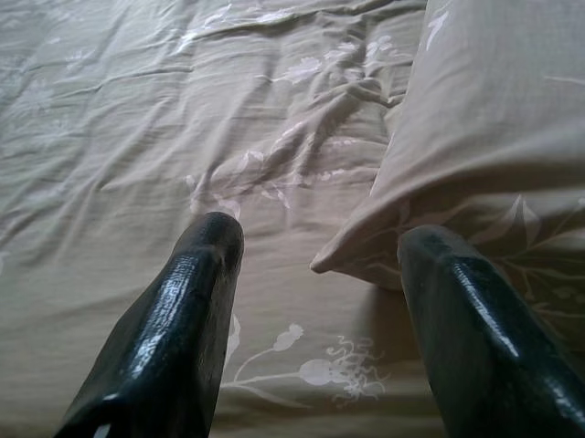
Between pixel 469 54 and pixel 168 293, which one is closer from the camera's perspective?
pixel 168 293

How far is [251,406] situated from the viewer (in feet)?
1.039

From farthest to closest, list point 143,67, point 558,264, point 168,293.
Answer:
point 143,67
point 558,264
point 168,293

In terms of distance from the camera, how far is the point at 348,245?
295 millimetres

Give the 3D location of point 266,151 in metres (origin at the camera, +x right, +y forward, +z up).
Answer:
(-0.033, 0.461, 0.085)

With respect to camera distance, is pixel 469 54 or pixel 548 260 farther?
pixel 469 54

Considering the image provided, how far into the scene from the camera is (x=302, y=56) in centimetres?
56.9

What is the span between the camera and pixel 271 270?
375 mm

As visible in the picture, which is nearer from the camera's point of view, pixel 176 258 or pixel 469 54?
pixel 176 258

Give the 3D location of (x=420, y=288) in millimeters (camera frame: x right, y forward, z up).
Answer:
(31, 88, -17)

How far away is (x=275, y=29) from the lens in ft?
2.012

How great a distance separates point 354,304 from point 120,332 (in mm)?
303

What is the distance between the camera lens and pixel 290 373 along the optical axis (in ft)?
1.051

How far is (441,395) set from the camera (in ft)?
0.260

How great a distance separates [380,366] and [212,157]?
0.312 m

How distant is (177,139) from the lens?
49.5cm

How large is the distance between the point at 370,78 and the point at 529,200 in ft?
1.101

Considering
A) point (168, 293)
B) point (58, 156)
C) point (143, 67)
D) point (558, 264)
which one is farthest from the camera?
point (143, 67)

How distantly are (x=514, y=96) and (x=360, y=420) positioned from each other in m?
0.308

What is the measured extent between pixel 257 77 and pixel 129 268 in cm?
33.3

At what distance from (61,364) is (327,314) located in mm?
258

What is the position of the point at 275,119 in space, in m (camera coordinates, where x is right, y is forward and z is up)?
(-0.023, 0.494, 0.135)

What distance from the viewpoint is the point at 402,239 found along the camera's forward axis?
0.104 meters
